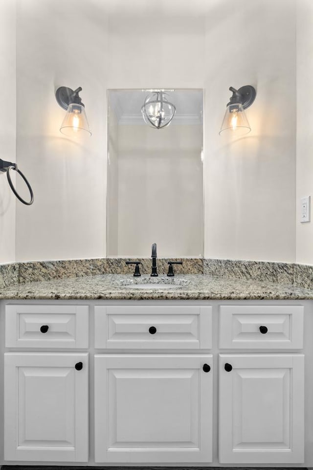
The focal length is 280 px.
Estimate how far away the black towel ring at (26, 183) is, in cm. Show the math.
Edges: (9, 166), (30, 205)
True span ~ 22.9 cm
Apparent span = sqrt((30 - 9)**2 + (205 - 166)**2) = 44 px
Distance from the camera = focal length * true span / apparent span = 280 * 22.9 / 44 = 145.7 cm
